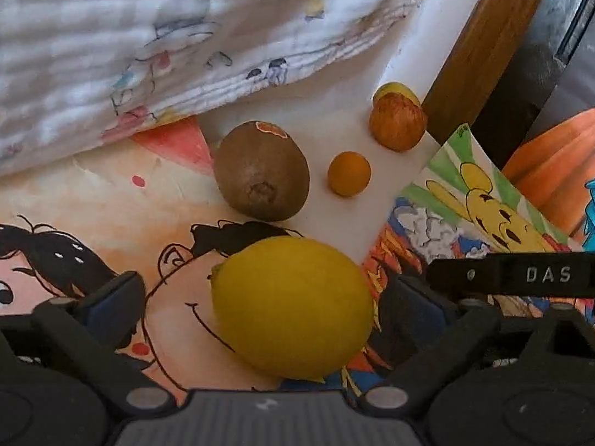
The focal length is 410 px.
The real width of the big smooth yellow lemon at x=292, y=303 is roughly 59 millimeters.
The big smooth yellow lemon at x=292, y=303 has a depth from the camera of 132 millimeters.
